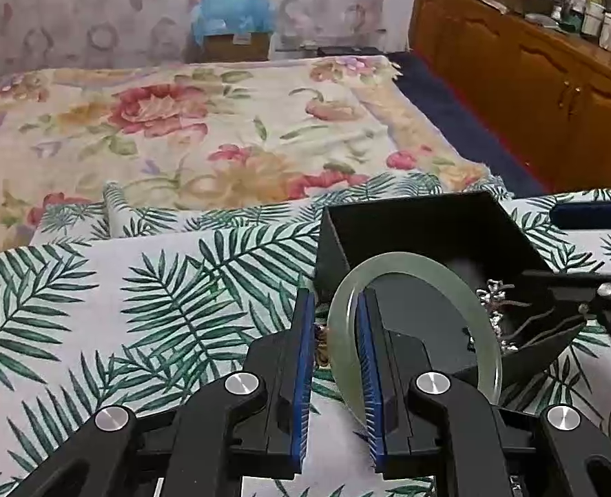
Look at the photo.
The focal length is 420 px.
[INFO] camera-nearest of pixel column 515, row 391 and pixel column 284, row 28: pixel column 515, row 391
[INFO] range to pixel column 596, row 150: 117.0 cm
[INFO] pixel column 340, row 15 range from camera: 184.4 cm
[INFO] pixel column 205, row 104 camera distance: 105.4 cm
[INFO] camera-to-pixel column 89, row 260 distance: 28.5 cm
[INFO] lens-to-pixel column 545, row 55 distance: 127.7 cm
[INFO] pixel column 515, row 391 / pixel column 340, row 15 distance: 202.3 cm
